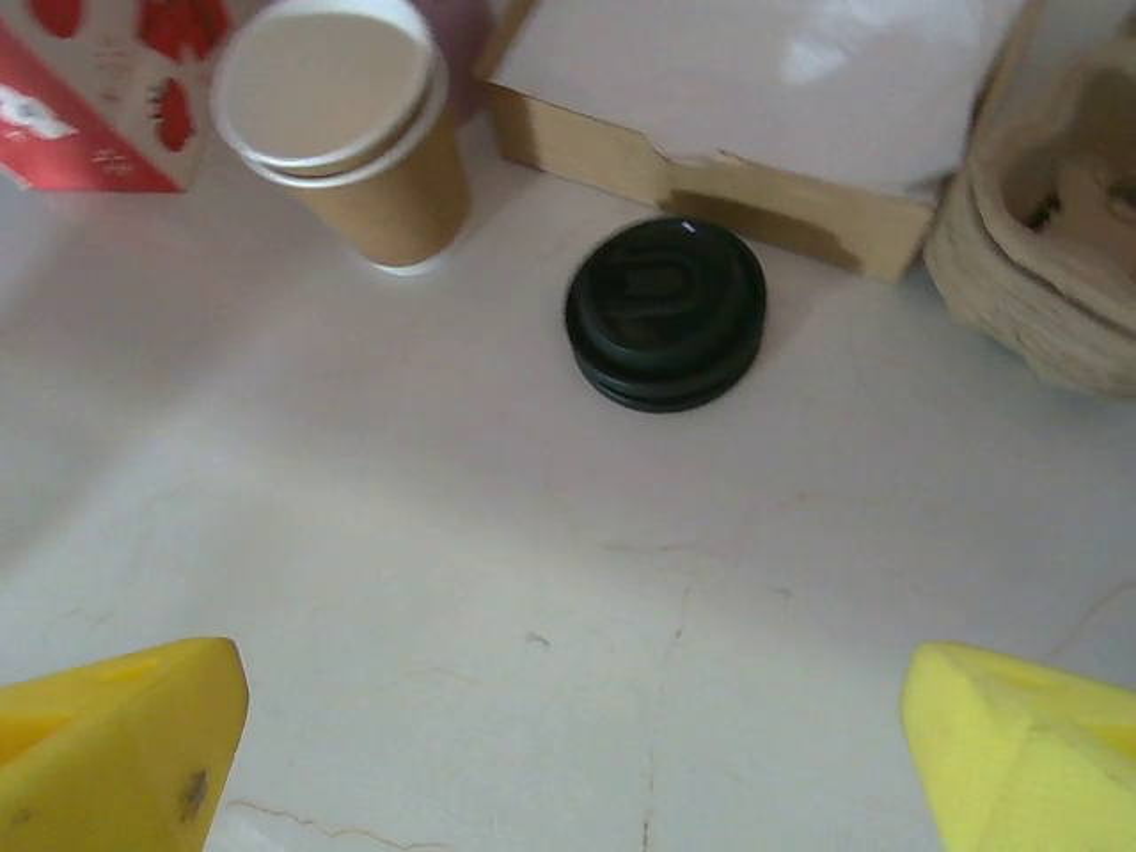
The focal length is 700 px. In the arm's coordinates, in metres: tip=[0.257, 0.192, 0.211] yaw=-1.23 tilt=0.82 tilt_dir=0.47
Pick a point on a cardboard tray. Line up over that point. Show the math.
Cardboard tray: pixel (865, 231)
Going straight down, the gripper lands at: (640, 675)
Offset right in the image ≈ 0.100 m
Offset up in the image ≈ 0.174 m
Image right, in the arm's axes = (cos(yaw), sin(yaw)) = (cos(-1.23), sin(-1.23)) = (0.334, -0.942)
Image up, in the arm's axes = (-sin(yaw), cos(yaw)) = (0.942, 0.334)
Move = offset right × image right + offset up × image up = 0.100 × (0.334, -0.942) + 0.174 × (0.942, 0.334) = (0.197, -0.036) m
Goal = tip + move = (0.257, 0.192) + (0.197, -0.036) = (0.454, 0.156) m
Distance to move = √(0.197² + (-0.036)²) = 0.200 m
Lined up to begin with (within 0.02 m)? 0.200 ≥ 0.02, so no
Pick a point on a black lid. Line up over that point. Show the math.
Black lid: pixel (664, 311)
Going straight down, the gripper lands at: (640, 675)
Offset right in the image ≈ 0.016 m
Offset up in the image ≈ 0.143 m
Image right, in the arm's axes = (cos(yaw), sin(yaw)) = (cos(-1.23), sin(-1.23)) = (0.334, -0.942)
Image up, in the arm's axes = (-sin(yaw), cos(yaw)) = (0.942, 0.334)
Move = offset right × image right + offset up × image up = 0.016 × (0.334, -0.942) + 0.143 × (0.942, 0.334) = (0.140, 0.033) m
Goal = tip + move = (0.257, 0.192) + (0.140, 0.033) = (0.397, 0.225) m
Distance to move = √(0.140² + 0.033²) = 0.144 m
Lined up to begin with (within 0.02 m)? 0.144 ≥ 0.02, so no
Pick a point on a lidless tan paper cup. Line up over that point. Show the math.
Lidless tan paper cup: pixel (400, 208)
Going straight down, the gripper lands at: (640, 675)
Offset right in the image ≈ -0.094 m
Offset up in the image ≈ 0.186 m
Image right, in the arm's axes = (cos(yaw), sin(yaw)) = (cos(-1.23), sin(-1.23)) = (0.334, -0.942)
Image up, in the arm's axes = (-sin(yaw), cos(yaw)) = (0.942, 0.334)
Move = offset right × image right + offset up × image up = -0.094 × (0.334, -0.942) + 0.186 × (0.942, 0.334) = (0.144, 0.151) m
Goal = tip + move = (0.257, 0.192) + (0.144, 0.151) = (0.401, 0.343) m
Distance to move = √(0.144² + 0.151²) = 0.209 m
Lined up to begin with (within 0.02 m)? 0.209 ≥ 0.02, so no
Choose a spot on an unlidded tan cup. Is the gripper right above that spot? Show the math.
Unlidded tan cup: pixel (361, 142)
Going straight down, the gripper lands at: (640, 675)
Offset right in the image ≈ -0.091 m
Offset up in the image ≈ 0.181 m
Image right, in the arm's axes = (cos(yaw), sin(yaw)) = (cos(-1.23), sin(-1.23)) = (0.334, -0.942)
Image up, in the arm's axes = (-sin(yaw), cos(yaw)) = (0.942, 0.334)
Move = offset right × image right + offset up × image up = -0.091 × (0.334, -0.942) + 0.181 × (0.942, 0.334) = (0.140, 0.146) m
Goal = tip + move = (0.257, 0.192) + (0.140, 0.146) = (0.397, 0.338) m
Distance to move = √(0.140² + 0.146²) = 0.202 m
Lined up (within 0.02 m)? 0.202 ≥ 0.02, so no
